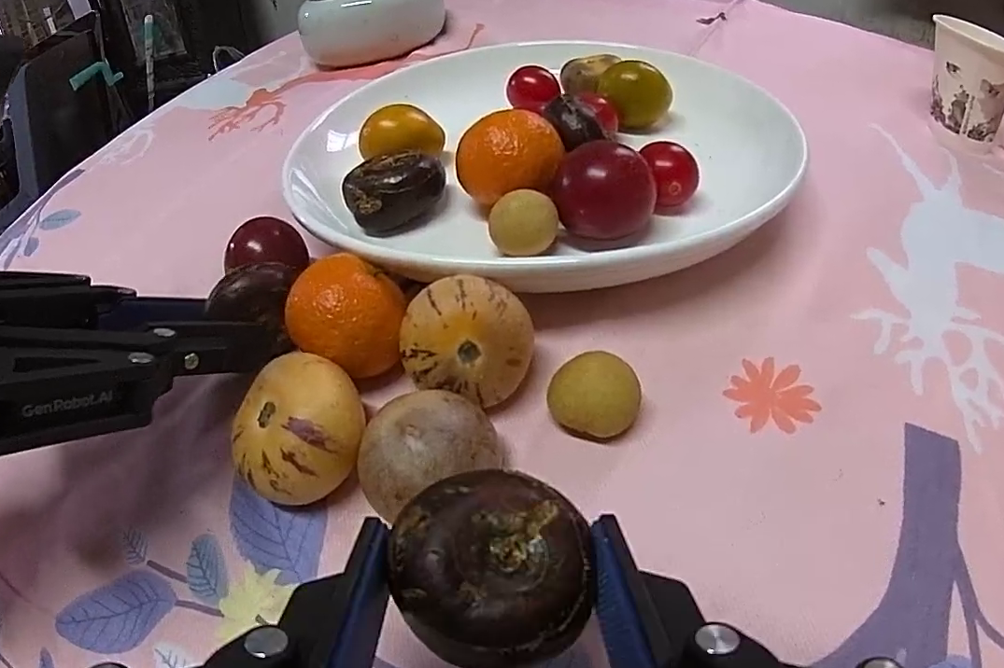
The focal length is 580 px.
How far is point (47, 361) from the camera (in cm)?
10.9
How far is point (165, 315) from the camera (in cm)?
18.9
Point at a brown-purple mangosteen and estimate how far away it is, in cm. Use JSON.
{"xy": [493, 583], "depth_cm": 10.0}
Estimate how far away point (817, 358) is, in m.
0.18
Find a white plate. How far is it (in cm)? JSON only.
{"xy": [745, 152], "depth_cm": 25.6}
